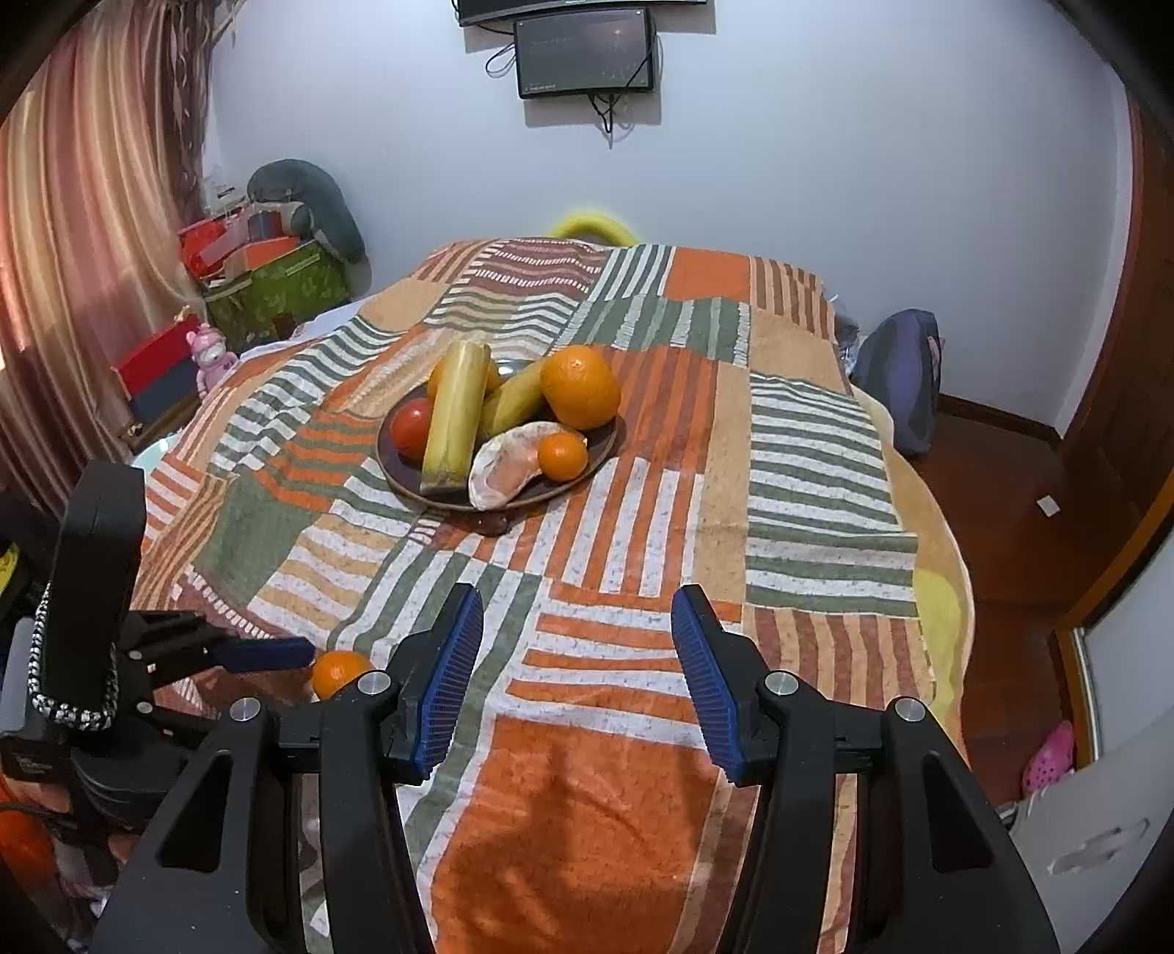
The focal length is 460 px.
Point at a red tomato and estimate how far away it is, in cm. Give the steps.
Pixel: (413, 419)
Endpoints: (403, 457), (415, 399)
Span in the image = sqrt((415 - 403)^2 + (457 - 399)^2) = 59 px
Actual span ≈ 4.3 cm
Depth = focal length * actual span / span in the image = 460 * 4.3 / 59 = 33.5 cm
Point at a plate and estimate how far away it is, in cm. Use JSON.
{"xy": [401, 472], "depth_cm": 31.7}
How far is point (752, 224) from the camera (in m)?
1.131
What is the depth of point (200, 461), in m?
0.375
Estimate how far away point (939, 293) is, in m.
1.037
